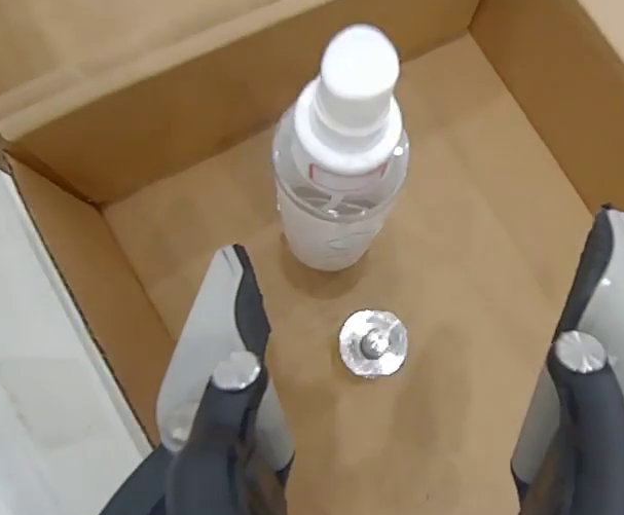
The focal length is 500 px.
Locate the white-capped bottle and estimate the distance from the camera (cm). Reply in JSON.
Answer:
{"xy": [341, 171], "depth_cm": 11.9}

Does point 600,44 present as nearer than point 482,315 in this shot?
Yes

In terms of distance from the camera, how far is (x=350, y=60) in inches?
3.71

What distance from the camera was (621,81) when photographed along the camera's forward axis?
0.178m

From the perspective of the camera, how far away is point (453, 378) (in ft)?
0.712

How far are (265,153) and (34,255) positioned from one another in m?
0.105

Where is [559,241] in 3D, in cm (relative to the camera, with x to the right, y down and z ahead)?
(12.1, -0.8, 22.7)

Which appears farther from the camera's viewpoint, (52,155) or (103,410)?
(103,410)

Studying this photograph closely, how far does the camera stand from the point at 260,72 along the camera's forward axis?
20.1 cm

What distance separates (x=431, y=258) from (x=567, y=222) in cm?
7.5

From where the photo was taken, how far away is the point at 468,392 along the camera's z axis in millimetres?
216

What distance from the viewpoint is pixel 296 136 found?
0.121 meters

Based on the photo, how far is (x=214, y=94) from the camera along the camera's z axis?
0.659ft

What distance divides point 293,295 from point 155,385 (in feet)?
0.225

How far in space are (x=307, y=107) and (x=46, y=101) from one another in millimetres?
101

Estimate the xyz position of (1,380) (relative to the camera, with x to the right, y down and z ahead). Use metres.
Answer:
(-0.123, 0.049, 0.225)

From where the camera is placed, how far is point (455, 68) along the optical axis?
9.60 inches
